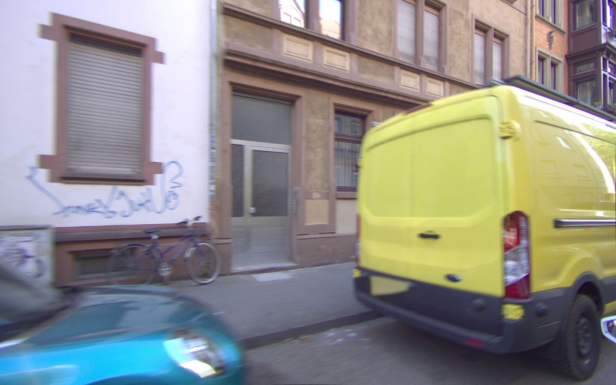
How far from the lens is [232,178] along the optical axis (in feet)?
20.3

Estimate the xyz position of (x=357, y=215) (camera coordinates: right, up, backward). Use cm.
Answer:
(57, -24, -379)

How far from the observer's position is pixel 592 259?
3.00 meters

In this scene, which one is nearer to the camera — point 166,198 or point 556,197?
point 556,197

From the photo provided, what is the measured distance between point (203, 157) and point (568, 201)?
5152 millimetres

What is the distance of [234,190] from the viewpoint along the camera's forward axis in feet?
20.4

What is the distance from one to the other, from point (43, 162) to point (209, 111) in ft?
8.29

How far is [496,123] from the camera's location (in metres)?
2.47

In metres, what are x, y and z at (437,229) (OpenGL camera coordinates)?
(1.12, -0.29, -2.79)

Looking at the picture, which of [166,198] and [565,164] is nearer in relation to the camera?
[565,164]

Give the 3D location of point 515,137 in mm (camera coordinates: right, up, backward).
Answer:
(1601, 432, -2461)

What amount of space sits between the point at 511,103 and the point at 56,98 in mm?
5801

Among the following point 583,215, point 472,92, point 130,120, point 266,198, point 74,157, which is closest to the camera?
point 472,92

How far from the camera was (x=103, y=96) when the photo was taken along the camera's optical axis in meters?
5.09

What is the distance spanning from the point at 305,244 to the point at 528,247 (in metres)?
4.69

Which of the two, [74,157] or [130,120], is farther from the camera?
[130,120]

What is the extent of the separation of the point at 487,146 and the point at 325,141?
15.4 ft

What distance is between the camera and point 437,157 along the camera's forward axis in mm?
2890

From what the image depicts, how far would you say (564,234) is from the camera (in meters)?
2.70

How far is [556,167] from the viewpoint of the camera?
2759mm

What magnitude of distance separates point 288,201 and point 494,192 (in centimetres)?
462

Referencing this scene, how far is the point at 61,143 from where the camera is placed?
15.7 feet

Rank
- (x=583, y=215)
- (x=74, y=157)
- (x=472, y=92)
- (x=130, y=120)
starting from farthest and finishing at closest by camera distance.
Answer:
(x=130, y=120) > (x=74, y=157) > (x=583, y=215) > (x=472, y=92)
